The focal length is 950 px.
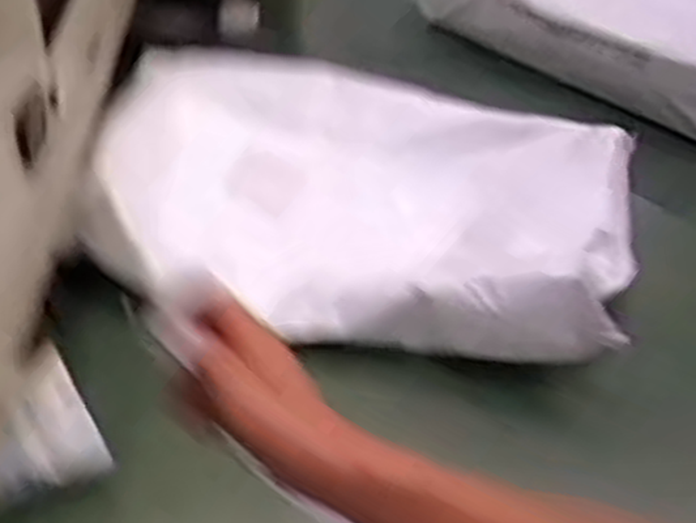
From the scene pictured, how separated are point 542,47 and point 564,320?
915 millimetres

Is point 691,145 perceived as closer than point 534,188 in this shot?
No

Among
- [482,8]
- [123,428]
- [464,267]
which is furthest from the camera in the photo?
[482,8]

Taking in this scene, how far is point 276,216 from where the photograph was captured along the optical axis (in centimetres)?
141.9

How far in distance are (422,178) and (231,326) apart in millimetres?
890

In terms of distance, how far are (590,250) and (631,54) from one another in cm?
53.7

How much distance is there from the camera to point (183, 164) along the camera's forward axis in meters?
1.394

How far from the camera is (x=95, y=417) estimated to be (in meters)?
1.094

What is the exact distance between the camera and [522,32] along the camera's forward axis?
75.94 inches

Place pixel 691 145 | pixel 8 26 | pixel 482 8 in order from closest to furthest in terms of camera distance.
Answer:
pixel 8 26
pixel 691 145
pixel 482 8

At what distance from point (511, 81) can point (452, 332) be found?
40.21 inches

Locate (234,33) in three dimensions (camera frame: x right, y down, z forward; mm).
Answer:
(-252, -506, 2092)

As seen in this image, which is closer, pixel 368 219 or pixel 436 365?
pixel 436 365

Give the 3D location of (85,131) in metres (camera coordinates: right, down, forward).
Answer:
(-0.377, -0.187, 1.336)

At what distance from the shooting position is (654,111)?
1.778 meters

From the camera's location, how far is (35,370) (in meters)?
1.082

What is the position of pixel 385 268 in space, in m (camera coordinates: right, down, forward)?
(0.055, 0.011, 1.412)

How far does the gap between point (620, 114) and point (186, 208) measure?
942 millimetres

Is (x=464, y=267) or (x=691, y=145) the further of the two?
(x=691, y=145)

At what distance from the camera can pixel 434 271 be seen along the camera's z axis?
1.402m

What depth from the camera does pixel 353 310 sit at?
1214 mm

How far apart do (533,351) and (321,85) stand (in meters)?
0.570

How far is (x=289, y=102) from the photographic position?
1.480 meters
